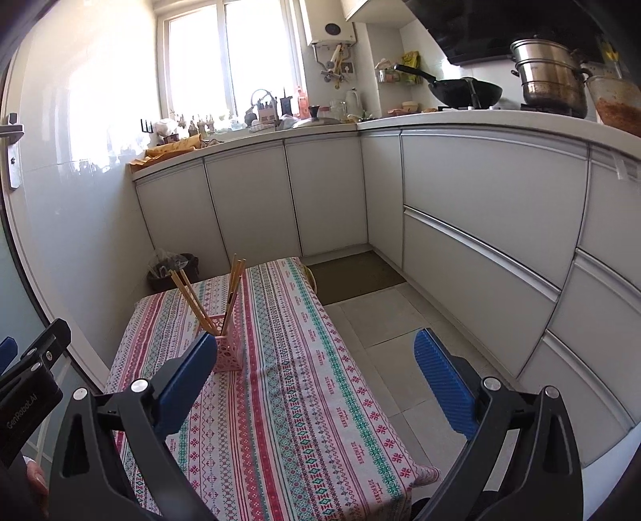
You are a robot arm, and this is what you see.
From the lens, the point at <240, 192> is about 115.4 centimetres away.
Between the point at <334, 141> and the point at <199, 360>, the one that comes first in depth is the point at <199, 360>.
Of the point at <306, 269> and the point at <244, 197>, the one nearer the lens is the point at <306, 269>.
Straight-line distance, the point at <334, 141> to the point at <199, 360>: 126.8 centimetres.
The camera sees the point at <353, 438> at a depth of 30.7 centimetres.
